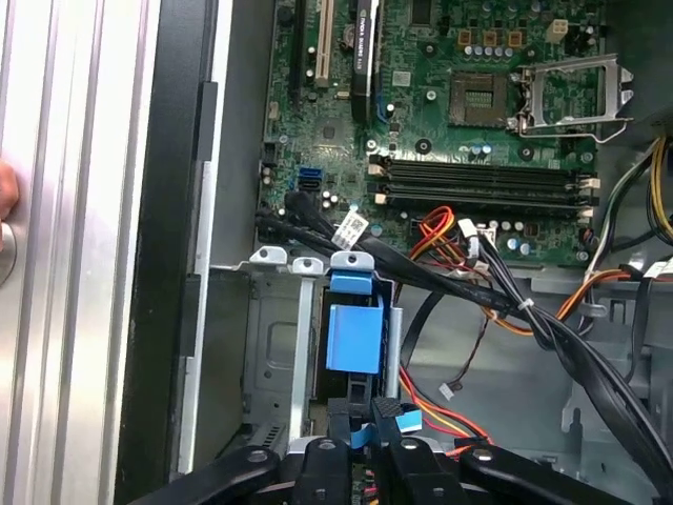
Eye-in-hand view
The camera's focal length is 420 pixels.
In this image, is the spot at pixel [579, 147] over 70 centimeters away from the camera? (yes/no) No
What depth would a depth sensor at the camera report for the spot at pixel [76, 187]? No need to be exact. Around 35 centimeters
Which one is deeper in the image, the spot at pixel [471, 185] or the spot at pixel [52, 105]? The spot at pixel [52, 105]
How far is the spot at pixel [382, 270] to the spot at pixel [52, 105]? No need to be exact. Around 32 centimeters
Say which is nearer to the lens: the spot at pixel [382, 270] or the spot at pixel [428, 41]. The spot at pixel [382, 270]
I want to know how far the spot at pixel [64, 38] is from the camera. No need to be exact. Around 35 centimeters
